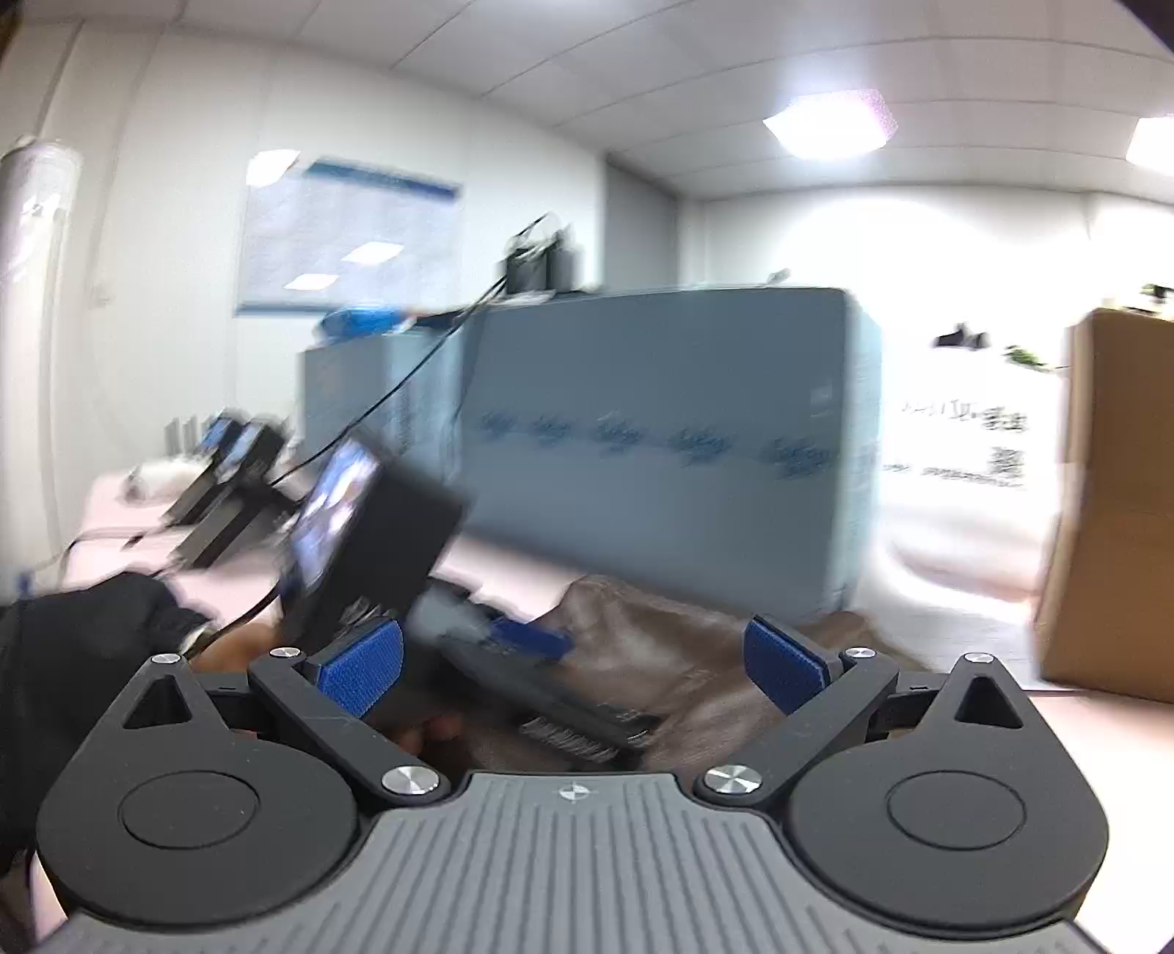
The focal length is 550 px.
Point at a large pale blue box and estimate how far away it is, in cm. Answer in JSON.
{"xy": [687, 445], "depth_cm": 44.7}
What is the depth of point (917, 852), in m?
0.04
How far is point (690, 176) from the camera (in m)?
4.14
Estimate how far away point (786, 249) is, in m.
3.99
